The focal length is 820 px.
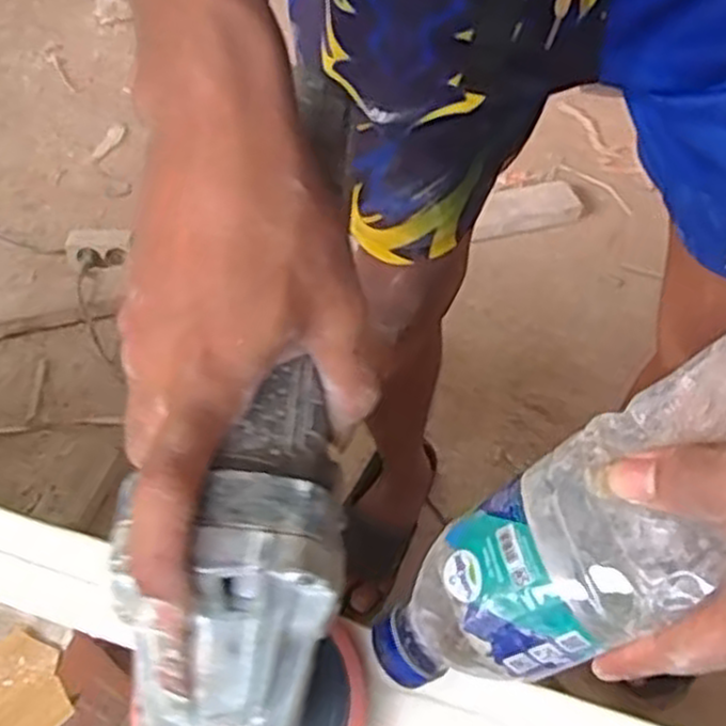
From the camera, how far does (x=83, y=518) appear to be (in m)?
1.056

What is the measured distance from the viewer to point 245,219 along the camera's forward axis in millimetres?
248

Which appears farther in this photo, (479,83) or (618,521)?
(479,83)

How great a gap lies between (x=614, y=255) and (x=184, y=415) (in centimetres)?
119.2

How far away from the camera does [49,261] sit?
1293 millimetres

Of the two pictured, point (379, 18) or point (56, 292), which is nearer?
point (379, 18)

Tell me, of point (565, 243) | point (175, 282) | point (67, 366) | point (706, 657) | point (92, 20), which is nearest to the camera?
point (706, 657)

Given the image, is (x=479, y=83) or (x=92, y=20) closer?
(x=479, y=83)

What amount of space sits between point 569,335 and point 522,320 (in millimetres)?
91

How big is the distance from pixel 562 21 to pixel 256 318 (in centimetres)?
35.7

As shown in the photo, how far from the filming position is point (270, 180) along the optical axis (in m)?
0.249

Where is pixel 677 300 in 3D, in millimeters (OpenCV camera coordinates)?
(246, -48, 651)

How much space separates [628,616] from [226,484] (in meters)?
0.126

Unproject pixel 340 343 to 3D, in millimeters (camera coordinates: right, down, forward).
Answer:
(-8, -6, 271)

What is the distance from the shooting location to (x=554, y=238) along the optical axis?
140.3 cm

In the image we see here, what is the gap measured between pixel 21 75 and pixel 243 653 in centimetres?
157.1

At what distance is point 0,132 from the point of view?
4.890 ft

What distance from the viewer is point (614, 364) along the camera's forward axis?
4.035 ft

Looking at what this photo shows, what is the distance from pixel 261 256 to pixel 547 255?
3.938 ft

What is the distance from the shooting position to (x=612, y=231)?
1.363m

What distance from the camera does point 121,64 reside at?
4.993 feet

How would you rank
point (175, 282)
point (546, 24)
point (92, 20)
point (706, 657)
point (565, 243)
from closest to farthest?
point (706, 657)
point (175, 282)
point (546, 24)
point (565, 243)
point (92, 20)

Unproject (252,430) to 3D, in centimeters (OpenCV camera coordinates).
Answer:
(-3.6, 2.2, 26.5)
